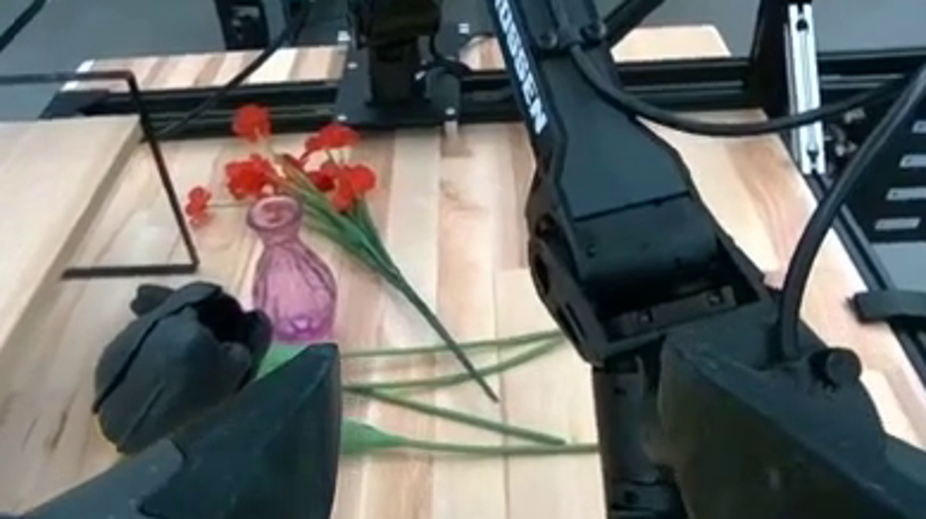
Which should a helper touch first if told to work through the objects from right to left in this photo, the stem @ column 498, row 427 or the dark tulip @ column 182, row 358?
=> the stem
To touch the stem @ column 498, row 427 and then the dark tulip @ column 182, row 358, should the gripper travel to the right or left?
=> left
